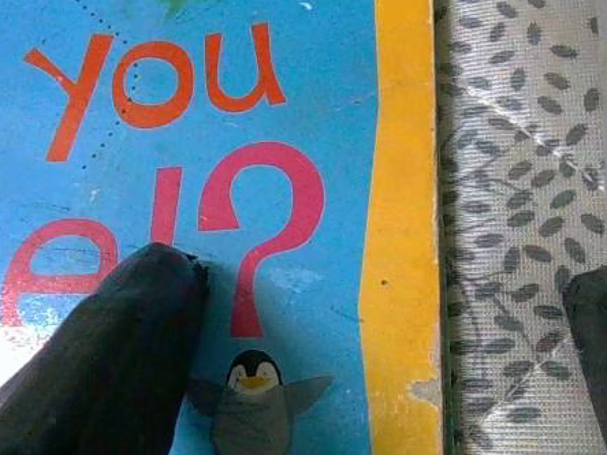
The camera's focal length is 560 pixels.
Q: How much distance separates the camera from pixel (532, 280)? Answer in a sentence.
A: Pixel (532, 280) sits about 0.099m away.
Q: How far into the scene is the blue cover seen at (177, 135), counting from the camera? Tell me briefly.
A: About 0.118m from the camera.
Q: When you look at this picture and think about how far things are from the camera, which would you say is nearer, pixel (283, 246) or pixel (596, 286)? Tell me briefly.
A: Pixel (596, 286), I think.
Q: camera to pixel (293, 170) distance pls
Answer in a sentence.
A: Its depth is about 0.111m.
